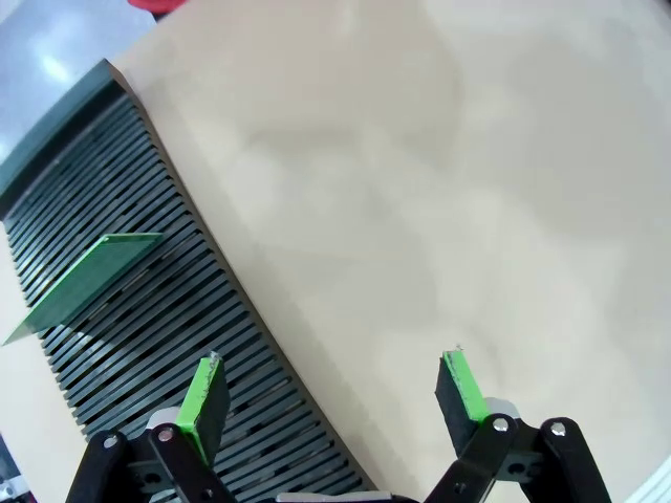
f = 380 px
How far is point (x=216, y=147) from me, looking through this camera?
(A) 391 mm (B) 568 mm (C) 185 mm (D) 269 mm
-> (D)
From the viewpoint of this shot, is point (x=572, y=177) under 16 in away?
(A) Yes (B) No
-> (A)
